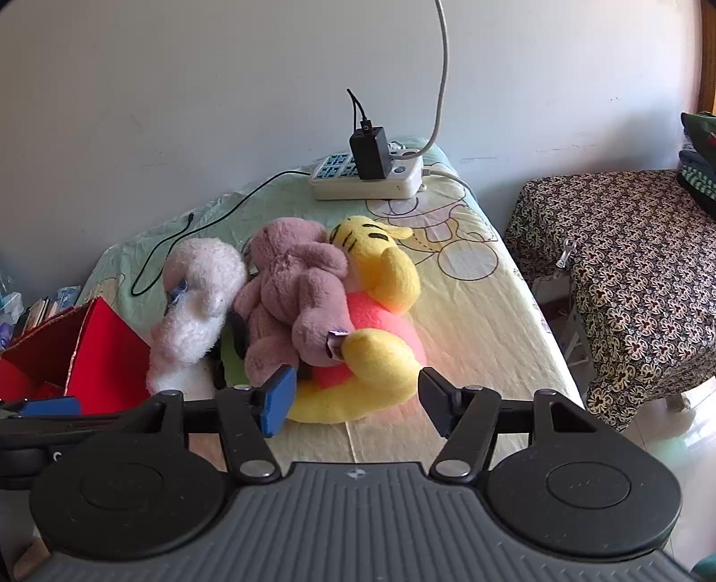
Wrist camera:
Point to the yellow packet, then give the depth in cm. This photo doesn't show any yellow packet.
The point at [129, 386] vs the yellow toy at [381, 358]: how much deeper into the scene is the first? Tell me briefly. Around 6.9 cm, I think.
